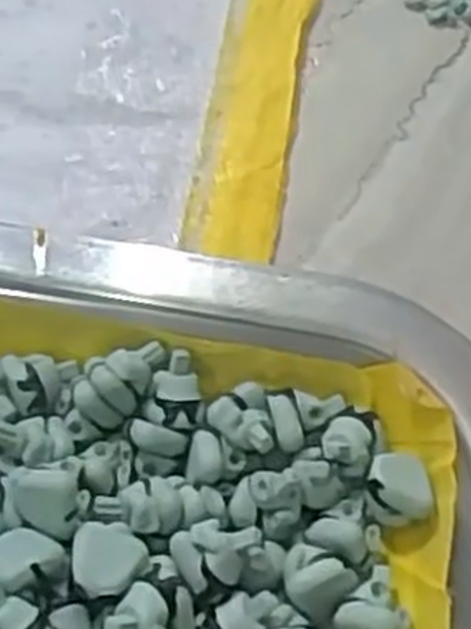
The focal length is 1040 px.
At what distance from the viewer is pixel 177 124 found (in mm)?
240

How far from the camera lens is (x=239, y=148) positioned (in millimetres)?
239

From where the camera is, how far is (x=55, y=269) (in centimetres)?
20.1

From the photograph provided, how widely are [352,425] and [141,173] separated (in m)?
0.07

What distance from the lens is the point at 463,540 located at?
19.0cm

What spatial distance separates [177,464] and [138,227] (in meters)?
0.06

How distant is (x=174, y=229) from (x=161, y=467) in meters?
0.06

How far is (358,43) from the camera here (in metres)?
0.26

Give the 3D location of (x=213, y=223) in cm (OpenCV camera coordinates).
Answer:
(-0.5, -2.0, 22.9)

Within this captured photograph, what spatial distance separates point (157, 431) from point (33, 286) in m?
0.04

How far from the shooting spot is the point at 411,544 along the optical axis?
7.73 inches

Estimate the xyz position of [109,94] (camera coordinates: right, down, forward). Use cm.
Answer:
(-3.0, -5.2, 24.2)

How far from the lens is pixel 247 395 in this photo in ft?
0.66

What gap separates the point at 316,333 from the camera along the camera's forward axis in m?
0.20

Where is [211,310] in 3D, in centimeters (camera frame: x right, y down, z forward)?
(-0.5, -0.1, 20.2)

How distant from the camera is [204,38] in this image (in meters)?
0.25
